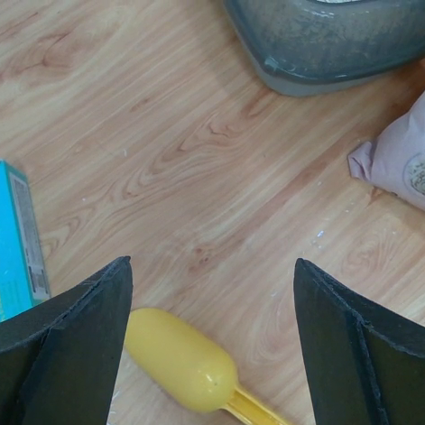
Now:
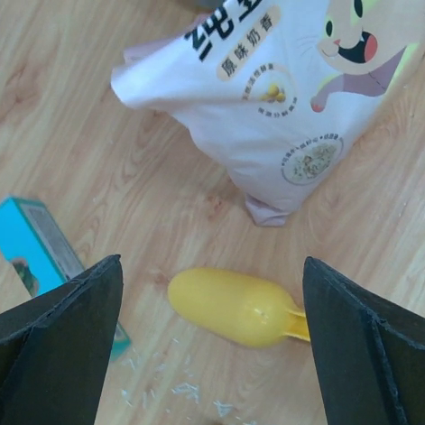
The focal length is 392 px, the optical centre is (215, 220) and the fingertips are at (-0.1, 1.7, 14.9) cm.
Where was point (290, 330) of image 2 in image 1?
[227, 403]
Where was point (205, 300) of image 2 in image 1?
[160, 347]
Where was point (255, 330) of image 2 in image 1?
[202, 397]
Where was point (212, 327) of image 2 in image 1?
[154, 374]
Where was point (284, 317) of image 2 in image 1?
[229, 392]
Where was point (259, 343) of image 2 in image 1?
[197, 408]
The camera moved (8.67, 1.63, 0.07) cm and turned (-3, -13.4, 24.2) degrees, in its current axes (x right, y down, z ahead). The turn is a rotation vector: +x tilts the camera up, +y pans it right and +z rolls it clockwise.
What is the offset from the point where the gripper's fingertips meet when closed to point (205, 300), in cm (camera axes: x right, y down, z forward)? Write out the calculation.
In image 1: (160, 347)
Lens distortion: small
Corrected for the turn = (160, 347) rotated by (3, 13.4, -24.2) degrees = (302, 318)
Shift in x = 302 − 205 = 97 px
Pixels from centre = 302 − 215 = 87 px
Depth = (focal length × move right − pixels from centre × move ahead) / shift = (392 × 8.67 − 87 × 0.07) / 97 = (3398.64 − 6.09) / 97 = 3392.55 / 97 = 35.0 cm
Right of the camera = (x − centre x) × depth / focal length = (205 − 215) × 35.0 / 392 = -0.9 cm
Down from the camera = (y − centre y) × depth / focal length = (300 − 220) × 35.0 / 392 = 7.1 cm
From the fingertips = (right, down, depth) − fingertips = (-0.9, 7.1, 35.0) − (-0.1, 1.7, 14.9) = (-0.8, 5.4, 20.1) cm
If I closed now, would that point be between the fingertips? no
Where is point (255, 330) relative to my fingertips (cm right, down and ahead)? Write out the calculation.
In image 1: (202, 397)
Lens distortion: small
Corrected for the turn = (202, 397) rotated by (3, 13.4, -24.2) degrees = (363, 350)
Shift in x = 363 − 255 = 108 px
Pixels from centre = 363 − 215 = 148 px
Depth = (focal length × move right − pixels from centre × move ahead) / shift = (392 × 8.67 − 148 × 0.07) / 108 = (3398.64 − 10.36) / 108 = 3388.28 / 108 = 31.4 cm
Right of the camera = (x − centre x) × depth / focal length = (255 − 215) × 31.4 / 392 = 3.2 cm
Down from the camera = (y − centre y) × depth / focal length = (330 − 220) × 31.4 / 392 = 8.8 cm
From the fingertips = (right, down, depth) − fingertips = (3.2, 8.8, 31.4) − (-0.1, 1.7, 14.9) = (3.3, 7.1, 16.5) cm
If I closed now, would that point be between the fingertips? no
